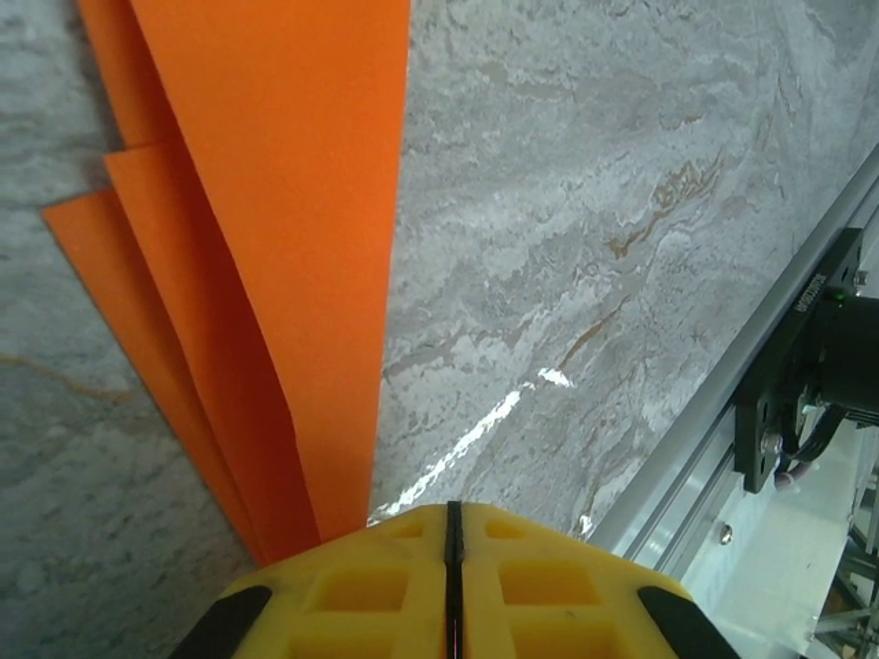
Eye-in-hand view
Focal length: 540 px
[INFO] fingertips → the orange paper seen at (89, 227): 0.07 m
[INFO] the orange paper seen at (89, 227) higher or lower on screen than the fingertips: higher
